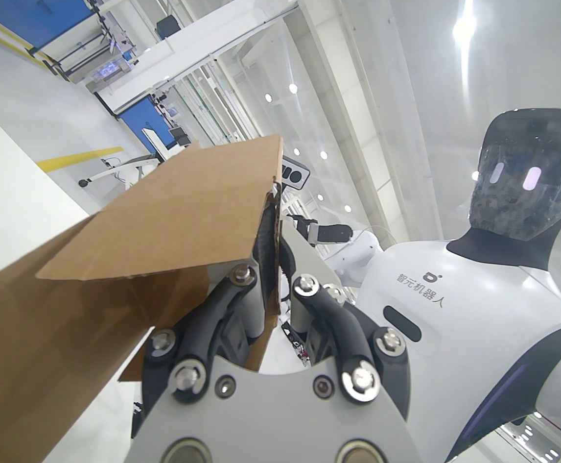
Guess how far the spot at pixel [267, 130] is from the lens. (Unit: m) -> 6.37
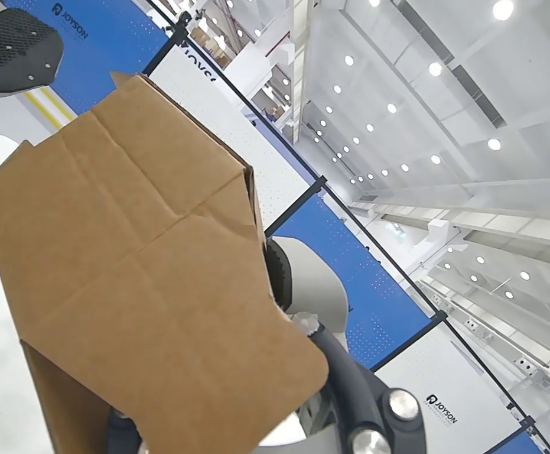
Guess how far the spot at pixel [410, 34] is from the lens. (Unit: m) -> 3.93
